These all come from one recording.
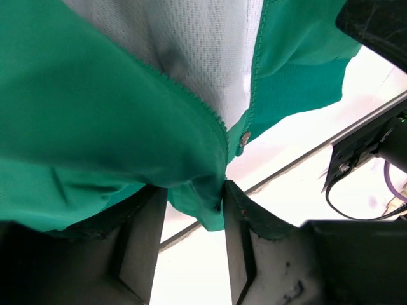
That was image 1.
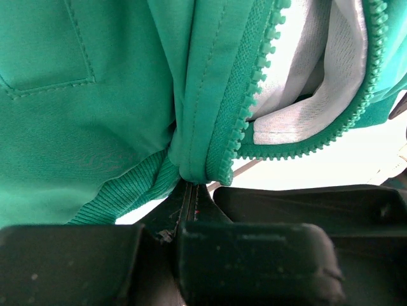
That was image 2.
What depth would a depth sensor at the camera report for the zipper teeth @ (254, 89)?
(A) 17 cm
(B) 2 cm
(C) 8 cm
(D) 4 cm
(C) 8 cm
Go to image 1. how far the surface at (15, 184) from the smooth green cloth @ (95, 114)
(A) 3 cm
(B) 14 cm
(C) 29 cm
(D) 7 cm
(D) 7 cm
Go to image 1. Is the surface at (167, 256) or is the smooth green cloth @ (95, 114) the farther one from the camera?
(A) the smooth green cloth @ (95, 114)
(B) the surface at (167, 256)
(B) the surface at (167, 256)
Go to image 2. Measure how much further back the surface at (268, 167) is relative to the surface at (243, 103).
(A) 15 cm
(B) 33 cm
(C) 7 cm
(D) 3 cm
(A) 15 cm
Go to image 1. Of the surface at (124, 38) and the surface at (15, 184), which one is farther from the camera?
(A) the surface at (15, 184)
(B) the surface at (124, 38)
(A) the surface at (15, 184)
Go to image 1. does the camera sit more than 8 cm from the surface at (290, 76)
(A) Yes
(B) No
(A) Yes
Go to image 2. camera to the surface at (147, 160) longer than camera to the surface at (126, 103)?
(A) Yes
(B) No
(A) Yes
